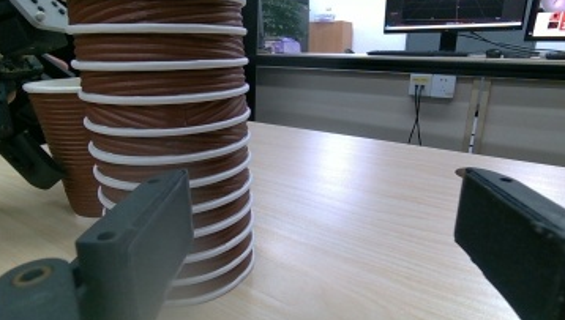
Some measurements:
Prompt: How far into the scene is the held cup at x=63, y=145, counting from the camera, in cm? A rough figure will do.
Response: 26

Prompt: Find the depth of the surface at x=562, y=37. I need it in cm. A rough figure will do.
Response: 132

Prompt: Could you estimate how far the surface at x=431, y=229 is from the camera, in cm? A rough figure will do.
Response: 26

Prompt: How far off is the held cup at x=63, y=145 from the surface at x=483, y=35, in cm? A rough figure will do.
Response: 181

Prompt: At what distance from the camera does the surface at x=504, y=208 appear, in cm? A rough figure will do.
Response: 8

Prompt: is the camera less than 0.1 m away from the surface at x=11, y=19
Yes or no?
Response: no

